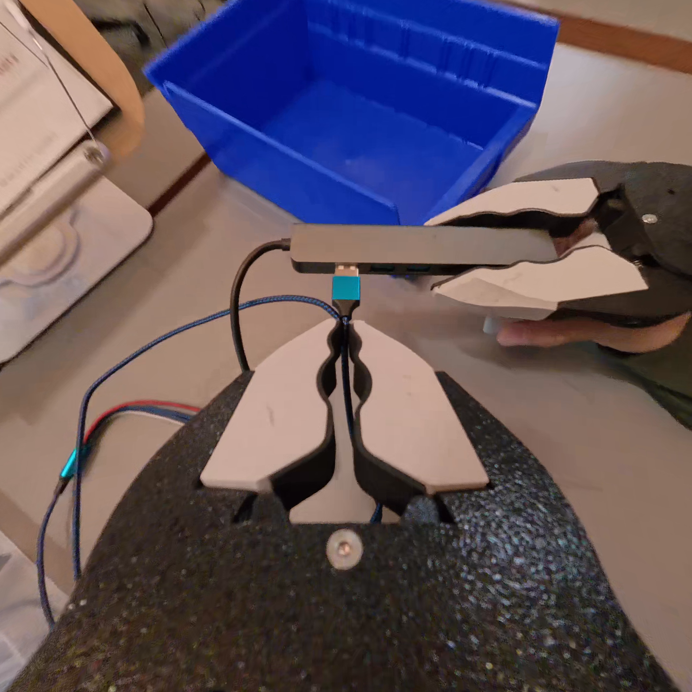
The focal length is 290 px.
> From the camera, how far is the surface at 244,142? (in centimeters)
25.0 cm
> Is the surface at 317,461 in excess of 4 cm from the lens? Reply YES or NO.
YES
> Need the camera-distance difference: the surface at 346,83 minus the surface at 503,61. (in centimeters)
11.0 cm
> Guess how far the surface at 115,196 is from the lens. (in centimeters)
36.1 cm
